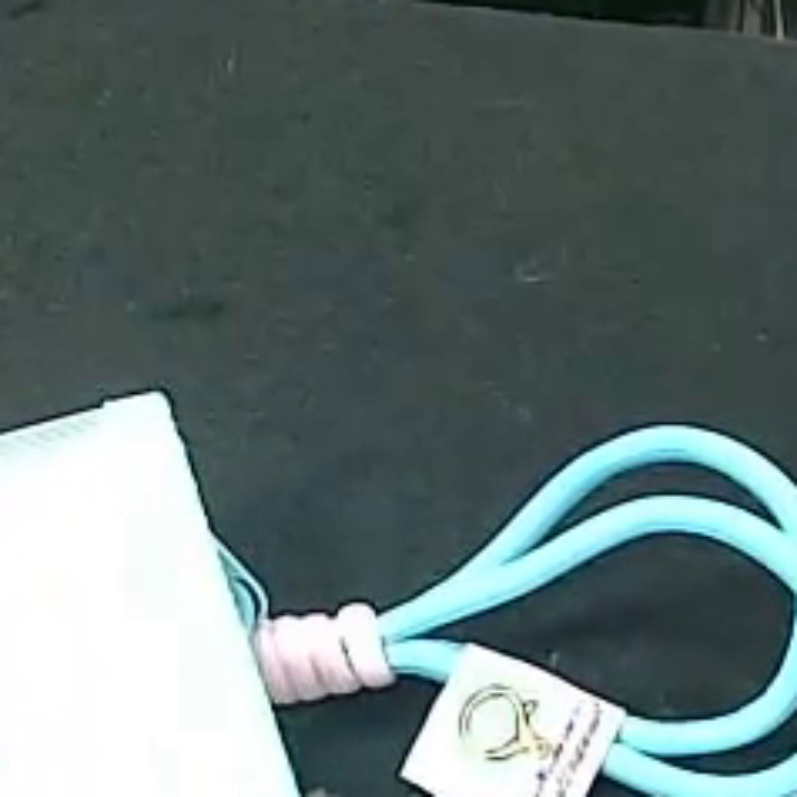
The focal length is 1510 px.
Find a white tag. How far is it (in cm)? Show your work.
Pixel: (510, 748)
Edges: (431, 708), (587, 786)
Apparent size = sqrt((587 - 431)^2 + (786 - 708)^2) = 174 px
Actual size ≈ 2.8 cm
Depth = focal length * actual size / apparent size = 1510 * 2.8 / 174 = 24.3 cm
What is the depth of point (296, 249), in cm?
31.7
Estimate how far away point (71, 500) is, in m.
0.263
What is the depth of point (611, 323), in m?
0.303
